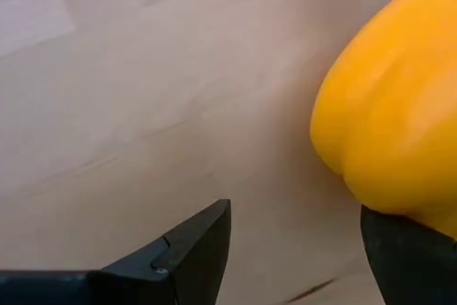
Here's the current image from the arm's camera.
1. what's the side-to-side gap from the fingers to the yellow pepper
35 millimetres to the right or so.
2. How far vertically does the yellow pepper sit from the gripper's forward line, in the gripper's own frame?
Shift 39 millimetres up to line up.
